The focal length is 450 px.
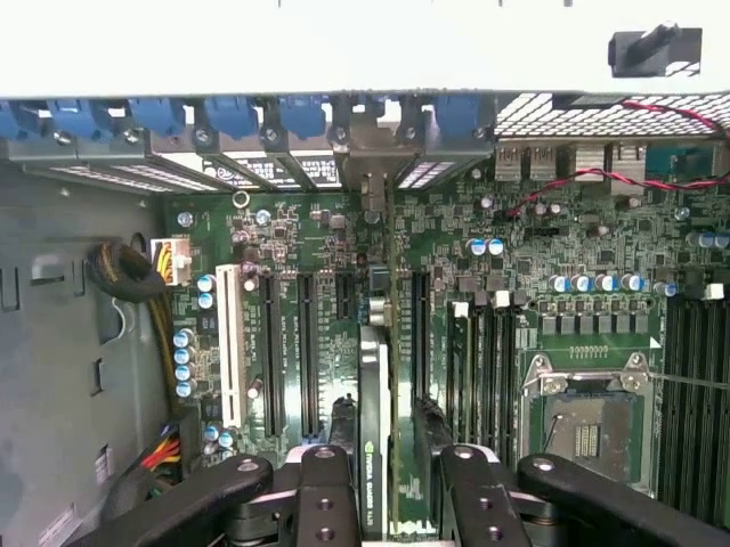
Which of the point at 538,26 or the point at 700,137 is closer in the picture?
the point at 538,26

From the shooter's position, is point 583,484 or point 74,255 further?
point 74,255

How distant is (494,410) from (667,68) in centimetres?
19.8

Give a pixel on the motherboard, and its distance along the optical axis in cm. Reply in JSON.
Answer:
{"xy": [514, 262], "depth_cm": 24.6}

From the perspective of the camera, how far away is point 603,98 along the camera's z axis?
0.101 metres

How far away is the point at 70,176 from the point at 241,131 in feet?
0.259

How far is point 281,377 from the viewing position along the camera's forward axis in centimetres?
24.7

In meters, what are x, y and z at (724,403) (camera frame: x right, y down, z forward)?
(0.207, 0.072, 0.254)

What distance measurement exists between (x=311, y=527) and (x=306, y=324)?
0.173 meters

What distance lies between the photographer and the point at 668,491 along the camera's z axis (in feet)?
0.844

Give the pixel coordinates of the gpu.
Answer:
(372, 433)

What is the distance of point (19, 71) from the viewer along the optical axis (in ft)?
0.294

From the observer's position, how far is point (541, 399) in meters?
0.251

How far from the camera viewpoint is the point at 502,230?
24.4cm

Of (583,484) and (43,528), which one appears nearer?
(583,484)

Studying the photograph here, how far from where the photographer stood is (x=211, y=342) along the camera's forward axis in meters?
0.246

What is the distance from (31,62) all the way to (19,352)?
0.327 feet

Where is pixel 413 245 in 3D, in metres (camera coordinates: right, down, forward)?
(0.027, -0.018, 0.244)

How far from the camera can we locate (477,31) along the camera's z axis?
0.090 metres
